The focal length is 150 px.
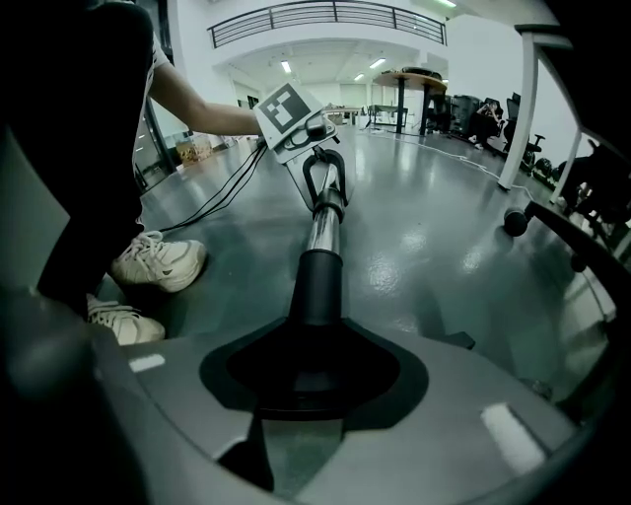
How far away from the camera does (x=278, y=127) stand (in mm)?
184

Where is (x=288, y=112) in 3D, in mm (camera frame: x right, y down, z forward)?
(-38, -194, 172)

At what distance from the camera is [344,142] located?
0.22 metres

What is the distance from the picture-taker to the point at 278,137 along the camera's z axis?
0.19 m

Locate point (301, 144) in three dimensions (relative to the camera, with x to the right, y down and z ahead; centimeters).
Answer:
(-2.1, -16.2, 20.9)

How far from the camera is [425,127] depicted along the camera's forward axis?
1.43 metres

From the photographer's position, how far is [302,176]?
0.795ft

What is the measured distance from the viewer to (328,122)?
0.20m

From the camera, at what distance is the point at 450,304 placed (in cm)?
14.4

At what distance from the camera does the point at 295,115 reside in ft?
0.57

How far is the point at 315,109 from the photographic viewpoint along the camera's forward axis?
168 mm

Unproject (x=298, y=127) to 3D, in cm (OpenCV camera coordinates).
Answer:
(-2.4, -17.7, 18.7)
